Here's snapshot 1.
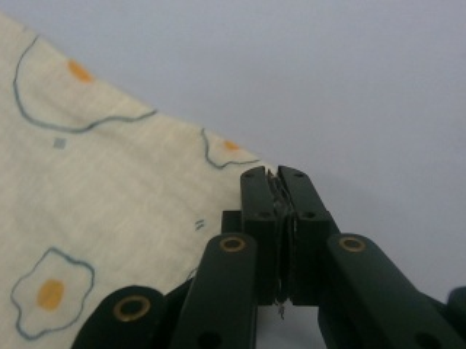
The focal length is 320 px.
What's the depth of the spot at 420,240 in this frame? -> around 0.112 meters
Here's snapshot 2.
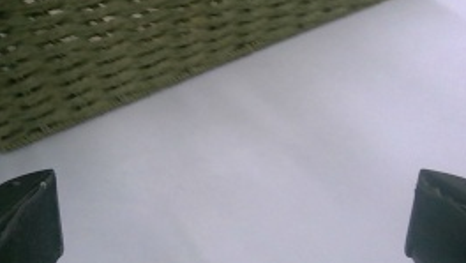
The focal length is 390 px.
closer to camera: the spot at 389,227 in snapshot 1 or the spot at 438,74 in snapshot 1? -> the spot at 389,227 in snapshot 1
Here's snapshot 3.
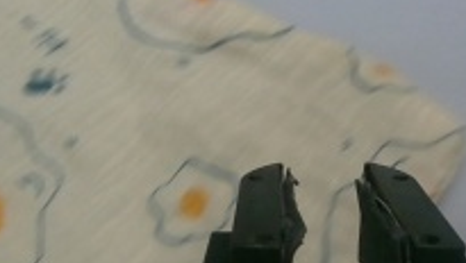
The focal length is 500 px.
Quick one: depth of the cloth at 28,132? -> around 0.184 meters
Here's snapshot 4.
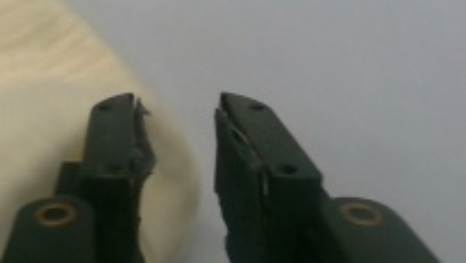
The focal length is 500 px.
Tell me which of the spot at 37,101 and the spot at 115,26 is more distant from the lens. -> the spot at 115,26
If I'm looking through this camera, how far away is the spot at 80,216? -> around 0.068 meters
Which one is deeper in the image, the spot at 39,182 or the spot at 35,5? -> the spot at 35,5
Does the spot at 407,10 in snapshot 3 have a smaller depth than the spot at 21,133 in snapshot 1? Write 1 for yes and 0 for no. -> 0
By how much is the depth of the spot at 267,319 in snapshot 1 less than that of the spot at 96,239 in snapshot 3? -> 0.051 meters
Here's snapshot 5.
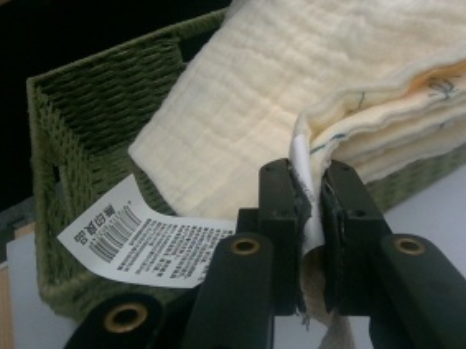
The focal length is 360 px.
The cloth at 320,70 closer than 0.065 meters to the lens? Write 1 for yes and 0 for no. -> 0
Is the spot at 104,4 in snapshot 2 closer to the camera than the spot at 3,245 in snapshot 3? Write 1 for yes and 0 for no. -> 0
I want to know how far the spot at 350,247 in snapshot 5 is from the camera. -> around 0.073 meters
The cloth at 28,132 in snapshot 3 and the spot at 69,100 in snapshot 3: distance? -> around 0.018 meters
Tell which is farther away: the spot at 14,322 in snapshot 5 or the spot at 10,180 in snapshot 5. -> the spot at 10,180 in snapshot 5
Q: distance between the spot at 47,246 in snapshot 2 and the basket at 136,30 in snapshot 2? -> around 0.172 meters
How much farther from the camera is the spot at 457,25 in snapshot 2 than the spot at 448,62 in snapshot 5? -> 0.242 meters
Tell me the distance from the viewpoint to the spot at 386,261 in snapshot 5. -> around 0.064 meters
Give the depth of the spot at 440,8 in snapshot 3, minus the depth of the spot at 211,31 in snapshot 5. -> -0.219 meters
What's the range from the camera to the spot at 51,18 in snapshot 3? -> around 0.219 meters
